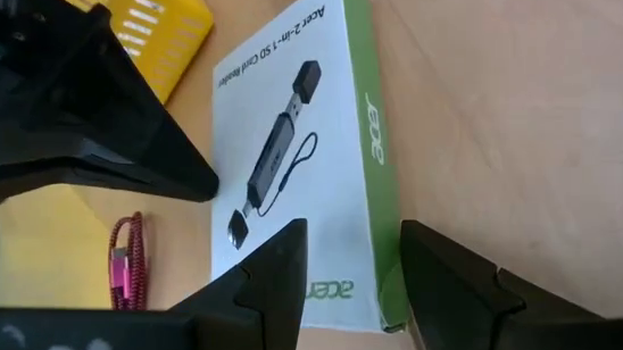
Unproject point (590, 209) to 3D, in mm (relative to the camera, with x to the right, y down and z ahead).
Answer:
(58, 7, 75)

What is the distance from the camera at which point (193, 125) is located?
0.190 m

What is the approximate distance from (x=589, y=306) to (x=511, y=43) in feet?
0.201

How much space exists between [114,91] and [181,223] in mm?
83

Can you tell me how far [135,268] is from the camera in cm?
20.6

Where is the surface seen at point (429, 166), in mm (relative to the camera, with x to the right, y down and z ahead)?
(32, -2, 100)

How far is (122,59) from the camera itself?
0.423ft

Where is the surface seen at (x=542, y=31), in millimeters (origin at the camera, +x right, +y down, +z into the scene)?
(54, -34, 85)

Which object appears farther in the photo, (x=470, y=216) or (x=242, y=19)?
(x=242, y=19)

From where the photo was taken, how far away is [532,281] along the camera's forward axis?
81 millimetres

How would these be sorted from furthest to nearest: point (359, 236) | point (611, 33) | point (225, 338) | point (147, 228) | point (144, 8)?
point (147, 228), point (144, 8), point (359, 236), point (611, 33), point (225, 338)

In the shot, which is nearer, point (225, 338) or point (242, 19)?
point (225, 338)

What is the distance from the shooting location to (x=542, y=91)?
84 mm

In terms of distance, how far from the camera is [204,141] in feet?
0.593

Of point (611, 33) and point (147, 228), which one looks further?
point (147, 228)

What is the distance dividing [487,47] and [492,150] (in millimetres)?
27

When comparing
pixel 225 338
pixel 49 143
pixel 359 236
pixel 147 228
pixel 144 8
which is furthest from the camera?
pixel 147 228

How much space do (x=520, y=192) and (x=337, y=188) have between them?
48 millimetres

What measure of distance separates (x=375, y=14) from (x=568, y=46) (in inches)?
2.27

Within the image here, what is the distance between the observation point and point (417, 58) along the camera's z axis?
107 millimetres

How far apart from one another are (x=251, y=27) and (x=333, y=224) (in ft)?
0.353

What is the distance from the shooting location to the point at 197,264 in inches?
6.90

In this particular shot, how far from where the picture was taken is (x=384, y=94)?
0.374 ft
